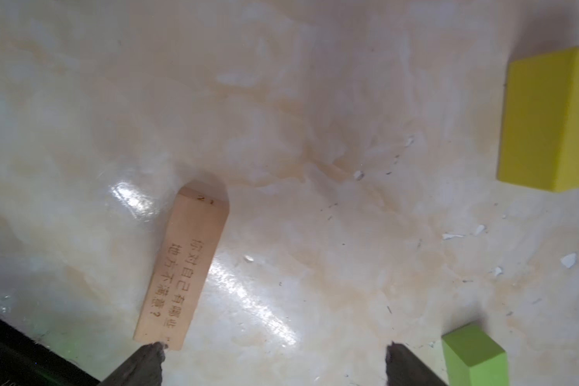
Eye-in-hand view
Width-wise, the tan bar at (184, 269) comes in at 0.024 m.
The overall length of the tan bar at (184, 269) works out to 0.082 m.
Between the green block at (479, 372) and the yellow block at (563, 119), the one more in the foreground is the yellow block.
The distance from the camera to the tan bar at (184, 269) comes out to 0.123 m.
